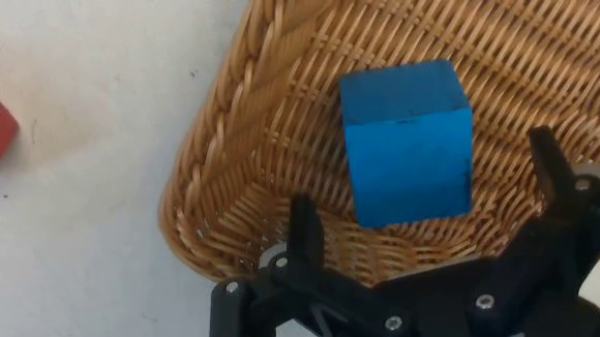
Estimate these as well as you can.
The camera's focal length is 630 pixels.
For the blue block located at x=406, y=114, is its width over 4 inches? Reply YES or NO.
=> NO
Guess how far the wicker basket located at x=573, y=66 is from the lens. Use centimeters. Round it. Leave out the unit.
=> 29
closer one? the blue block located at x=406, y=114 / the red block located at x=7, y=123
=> blue block
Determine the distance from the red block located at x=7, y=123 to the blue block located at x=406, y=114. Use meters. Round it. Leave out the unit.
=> 0.18
